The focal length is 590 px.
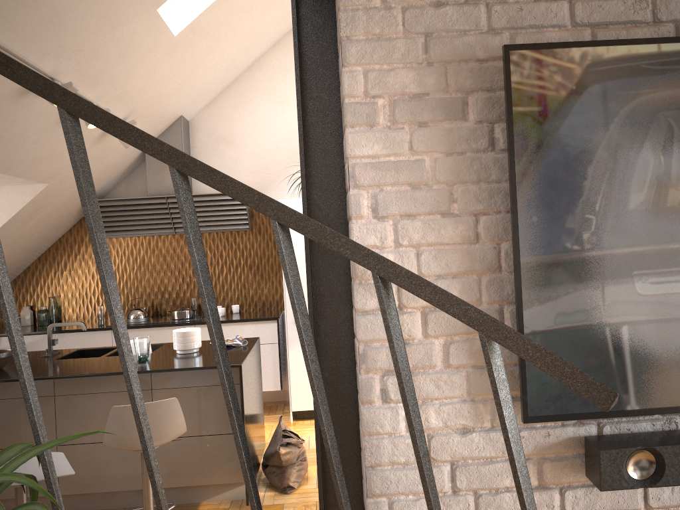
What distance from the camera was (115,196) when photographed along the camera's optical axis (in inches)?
237

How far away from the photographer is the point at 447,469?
136cm

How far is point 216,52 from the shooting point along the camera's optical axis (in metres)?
5.16

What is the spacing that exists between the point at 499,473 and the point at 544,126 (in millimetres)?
800

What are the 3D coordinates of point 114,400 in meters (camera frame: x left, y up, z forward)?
(1.41, -1.07, 3.68)

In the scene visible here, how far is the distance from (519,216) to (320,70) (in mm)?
637

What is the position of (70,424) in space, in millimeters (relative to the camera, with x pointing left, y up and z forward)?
(1682, -1213, 3665)

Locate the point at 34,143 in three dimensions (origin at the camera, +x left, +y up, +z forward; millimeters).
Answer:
(2109, 601, 4067)

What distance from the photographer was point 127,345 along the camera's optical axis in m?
1.28

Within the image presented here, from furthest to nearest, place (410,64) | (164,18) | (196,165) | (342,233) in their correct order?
(164,18)
(342,233)
(410,64)
(196,165)

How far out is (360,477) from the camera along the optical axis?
1512 millimetres

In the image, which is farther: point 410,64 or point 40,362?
point 40,362

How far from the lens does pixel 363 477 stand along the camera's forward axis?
1431mm

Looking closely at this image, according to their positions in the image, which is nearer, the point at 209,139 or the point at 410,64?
the point at 410,64

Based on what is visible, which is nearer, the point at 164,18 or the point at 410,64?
the point at 410,64

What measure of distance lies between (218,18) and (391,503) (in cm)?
416

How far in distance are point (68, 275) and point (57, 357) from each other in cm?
224

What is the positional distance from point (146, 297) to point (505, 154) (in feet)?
17.3

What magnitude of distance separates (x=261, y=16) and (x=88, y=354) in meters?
3.19

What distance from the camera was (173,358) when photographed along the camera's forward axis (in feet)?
12.0

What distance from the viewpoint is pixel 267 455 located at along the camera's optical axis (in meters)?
3.87

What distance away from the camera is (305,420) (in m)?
5.32

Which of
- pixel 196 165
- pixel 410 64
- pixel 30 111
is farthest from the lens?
pixel 30 111
